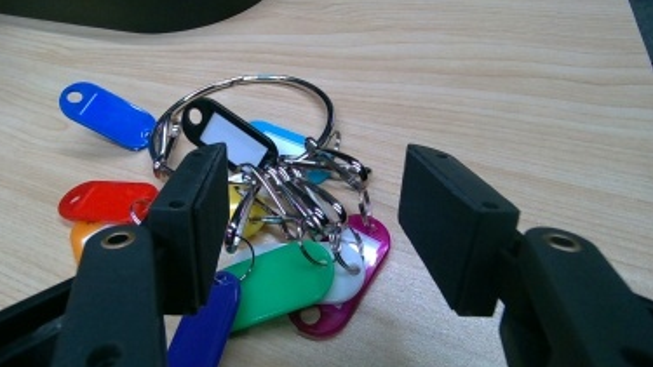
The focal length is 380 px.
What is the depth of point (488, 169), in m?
0.155
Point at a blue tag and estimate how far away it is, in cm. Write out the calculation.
Location: (91, 105)
Endpoints: (98, 131), (116, 95)
Size in pixels = √((116 − 98)² + (131 − 95)²) = 40 px
True size ≈ 1.9 cm
Depth = focal length × true size ÷ size in pixels = 380 × 1.9 ÷ 40 = 18.1 cm
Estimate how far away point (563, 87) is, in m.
0.183
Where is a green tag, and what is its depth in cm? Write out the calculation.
Location: (286, 284)
Endpoints: (241, 295), (331, 263)
Size in pixels = √((331 − 241)² + (295 − 263)²) = 96 px
True size ≈ 3.0 cm
Depth = focal length × true size ÷ size in pixels = 380 × 3.0 ÷ 96 = 11.9 cm
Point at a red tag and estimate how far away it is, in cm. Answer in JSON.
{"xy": [101, 200], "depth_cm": 15.5}
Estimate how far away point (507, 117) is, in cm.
17.4
